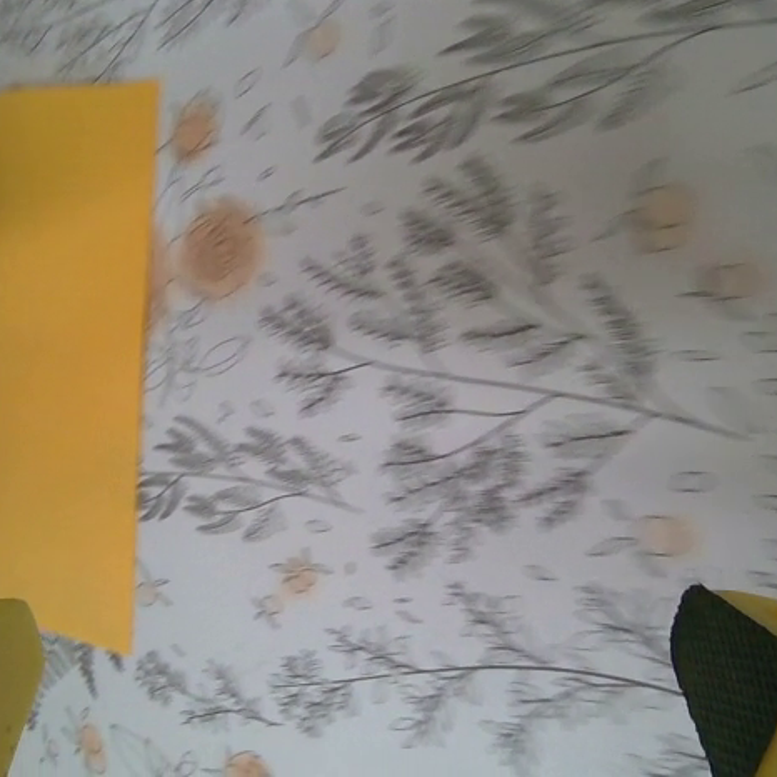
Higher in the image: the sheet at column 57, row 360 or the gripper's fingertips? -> the sheet at column 57, row 360
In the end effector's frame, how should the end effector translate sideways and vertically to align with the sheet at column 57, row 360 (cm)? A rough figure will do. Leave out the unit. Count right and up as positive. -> -11, -2
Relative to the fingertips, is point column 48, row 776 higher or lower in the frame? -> lower
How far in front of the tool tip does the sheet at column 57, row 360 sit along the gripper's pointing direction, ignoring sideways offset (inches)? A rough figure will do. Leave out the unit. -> 6
